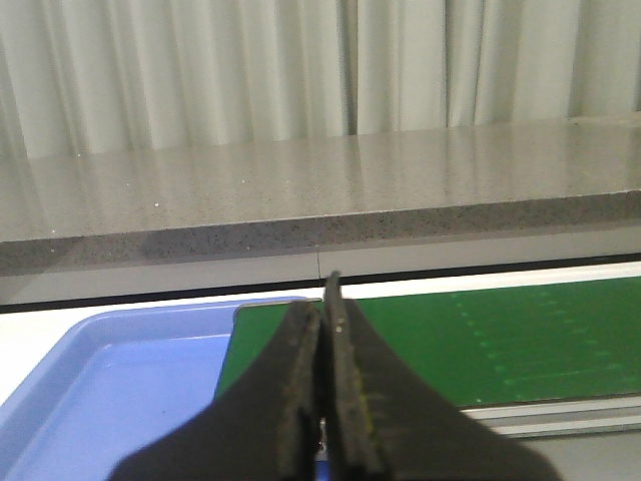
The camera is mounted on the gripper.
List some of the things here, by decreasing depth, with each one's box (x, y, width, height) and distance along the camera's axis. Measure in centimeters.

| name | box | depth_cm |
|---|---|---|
| white curtain | [0, 0, 641, 158] | 108.8 |
| blue plastic tray | [0, 301, 251, 180] | 45.7 |
| green board | [217, 278, 424, 128] | 35.8 |

